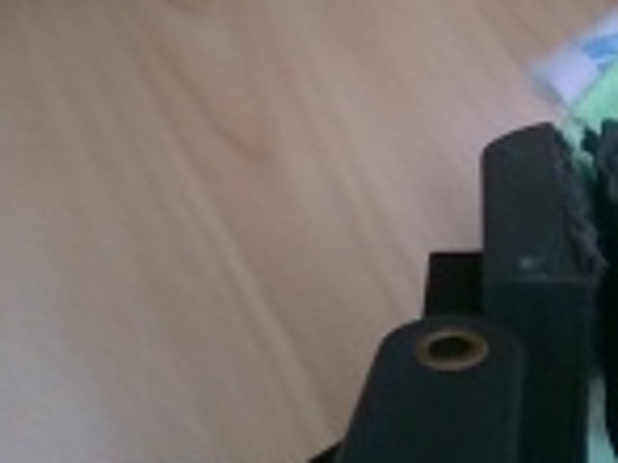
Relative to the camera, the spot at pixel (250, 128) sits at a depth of 19.0 centimeters.
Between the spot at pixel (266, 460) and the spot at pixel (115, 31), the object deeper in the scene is the spot at pixel (115, 31).
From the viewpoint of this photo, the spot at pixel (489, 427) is 6.3 centimeters away.
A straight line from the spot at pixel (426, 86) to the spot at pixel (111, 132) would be 6.4 centimeters long.
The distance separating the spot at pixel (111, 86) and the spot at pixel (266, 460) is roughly 8.5 centimeters.
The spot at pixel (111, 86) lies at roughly 20.0 centimeters from the camera.
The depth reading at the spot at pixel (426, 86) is 18.5 centimeters.
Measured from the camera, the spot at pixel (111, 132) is 19.6 centimeters away.
